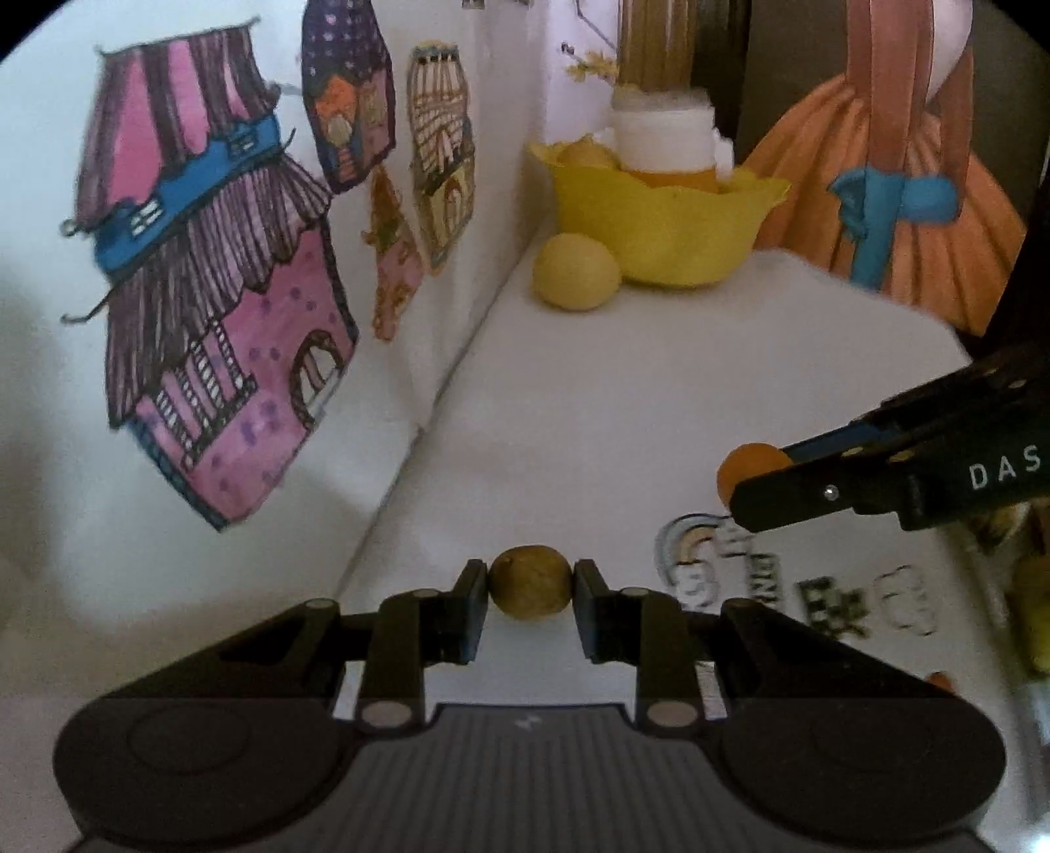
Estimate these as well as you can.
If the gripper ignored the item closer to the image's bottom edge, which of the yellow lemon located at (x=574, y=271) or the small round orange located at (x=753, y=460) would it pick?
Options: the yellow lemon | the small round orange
the yellow lemon
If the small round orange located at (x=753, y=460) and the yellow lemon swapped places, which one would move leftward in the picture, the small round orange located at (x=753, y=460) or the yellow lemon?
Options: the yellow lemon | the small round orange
the small round orange
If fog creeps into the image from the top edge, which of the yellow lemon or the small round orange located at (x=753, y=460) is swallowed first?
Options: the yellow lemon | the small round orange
the yellow lemon
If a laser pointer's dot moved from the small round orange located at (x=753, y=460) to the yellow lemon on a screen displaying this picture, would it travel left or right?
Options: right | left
left
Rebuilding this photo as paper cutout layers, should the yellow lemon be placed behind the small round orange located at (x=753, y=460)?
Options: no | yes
yes
